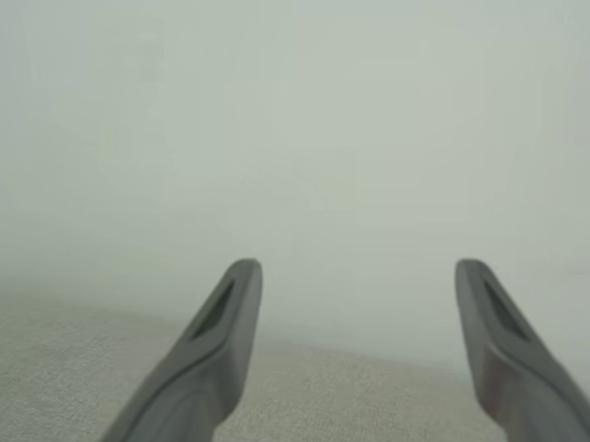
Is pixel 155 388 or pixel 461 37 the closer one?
pixel 155 388

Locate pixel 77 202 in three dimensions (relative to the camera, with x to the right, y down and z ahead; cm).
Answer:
(-31.4, -2.6, 75.7)

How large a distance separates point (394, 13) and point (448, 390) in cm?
39.5

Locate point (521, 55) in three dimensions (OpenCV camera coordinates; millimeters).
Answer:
(236, -174, 497)

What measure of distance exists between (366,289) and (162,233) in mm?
299

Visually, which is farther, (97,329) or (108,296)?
(108,296)

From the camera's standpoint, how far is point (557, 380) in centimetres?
7.0

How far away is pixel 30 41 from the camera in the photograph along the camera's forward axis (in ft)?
2.334

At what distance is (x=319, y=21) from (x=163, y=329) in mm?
382

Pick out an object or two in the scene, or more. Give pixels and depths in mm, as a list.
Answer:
- pale wall [357,91]: 569 mm

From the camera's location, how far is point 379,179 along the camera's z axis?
0.586 m

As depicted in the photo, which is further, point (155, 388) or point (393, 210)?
point (393, 210)

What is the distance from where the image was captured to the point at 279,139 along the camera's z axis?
2.029 feet

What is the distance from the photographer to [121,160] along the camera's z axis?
70.9cm

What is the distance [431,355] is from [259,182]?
1.039ft

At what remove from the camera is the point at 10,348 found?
50.1 centimetres

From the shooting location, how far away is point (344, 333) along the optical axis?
0.655 metres

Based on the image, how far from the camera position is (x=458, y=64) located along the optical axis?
1.712 feet
